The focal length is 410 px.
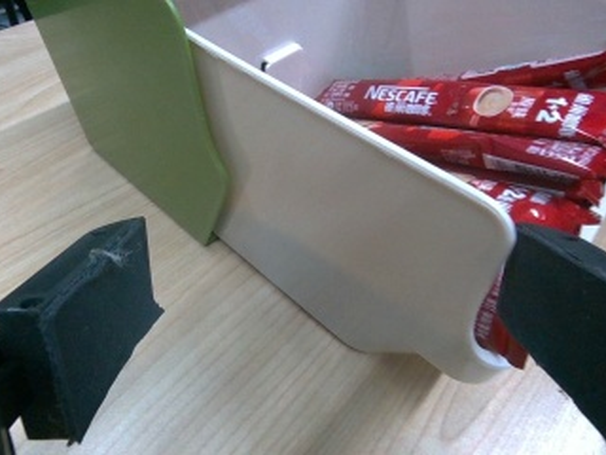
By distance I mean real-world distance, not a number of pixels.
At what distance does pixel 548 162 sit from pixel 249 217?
0.374 ft

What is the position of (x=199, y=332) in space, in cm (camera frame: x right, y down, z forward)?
(-4.8, 4.9, 18.9)

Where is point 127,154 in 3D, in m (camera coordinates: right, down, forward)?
(-0.095, -0.040, 0.220)

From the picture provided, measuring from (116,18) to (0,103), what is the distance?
22.2cm

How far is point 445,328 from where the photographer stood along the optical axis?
12.7cm

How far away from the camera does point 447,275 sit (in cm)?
9.8

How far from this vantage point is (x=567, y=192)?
0.15 meters

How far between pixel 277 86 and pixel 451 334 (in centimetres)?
8.9

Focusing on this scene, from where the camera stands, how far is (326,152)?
0.337 feet

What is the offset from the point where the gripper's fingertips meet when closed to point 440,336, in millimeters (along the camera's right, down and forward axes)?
(38, 27, 17)

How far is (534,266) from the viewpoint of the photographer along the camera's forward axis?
0.07m

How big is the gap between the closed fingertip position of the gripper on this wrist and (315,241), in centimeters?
3.3

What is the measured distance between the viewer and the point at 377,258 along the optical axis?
11.5 centimetres

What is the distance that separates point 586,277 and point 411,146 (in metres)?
0.13

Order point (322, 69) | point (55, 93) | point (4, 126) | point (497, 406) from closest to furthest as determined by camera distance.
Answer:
1. point (497, 406)
2. point (322, 69)
3. point (4, 126)
4. point (55, 93)

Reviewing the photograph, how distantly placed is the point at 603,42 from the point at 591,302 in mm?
146

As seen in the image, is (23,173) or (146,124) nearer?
(146,124)

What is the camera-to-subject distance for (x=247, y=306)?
198 millimetres

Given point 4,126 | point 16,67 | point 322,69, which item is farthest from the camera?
point 16,67

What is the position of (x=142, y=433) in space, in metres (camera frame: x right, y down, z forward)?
(-0.064, 0.082, 0.160)

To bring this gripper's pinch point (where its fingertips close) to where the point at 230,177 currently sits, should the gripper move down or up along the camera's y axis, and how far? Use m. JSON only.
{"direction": "up", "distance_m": 0.027}

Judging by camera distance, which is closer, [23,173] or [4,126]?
[23,173]

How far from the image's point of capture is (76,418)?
62 mm

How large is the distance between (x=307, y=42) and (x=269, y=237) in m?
0.12

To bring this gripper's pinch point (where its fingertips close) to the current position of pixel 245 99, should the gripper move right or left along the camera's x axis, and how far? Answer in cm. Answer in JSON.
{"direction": "left", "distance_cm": 2.2}

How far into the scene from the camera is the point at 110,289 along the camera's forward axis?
71 millimetres

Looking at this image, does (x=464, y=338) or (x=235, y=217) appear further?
(x=235, y=217)
